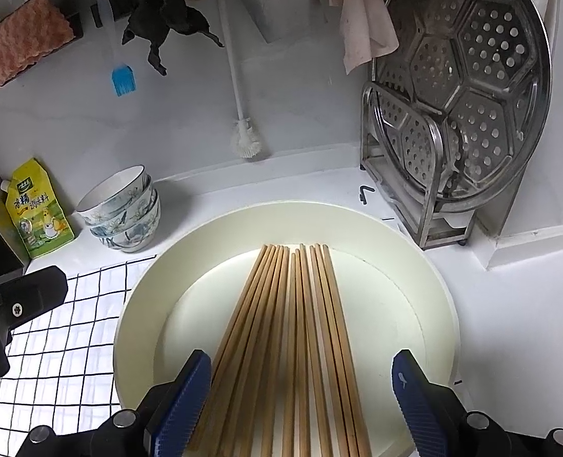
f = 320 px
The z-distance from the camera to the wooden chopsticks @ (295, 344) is 10.7 inches.
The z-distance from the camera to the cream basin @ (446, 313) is 8.7 inches.
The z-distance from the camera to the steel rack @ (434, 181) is 11.8 inches.
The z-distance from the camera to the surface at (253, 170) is 20.3 inches.
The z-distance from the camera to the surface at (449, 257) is 14.0 inches.
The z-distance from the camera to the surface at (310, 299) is 11.9 inches.
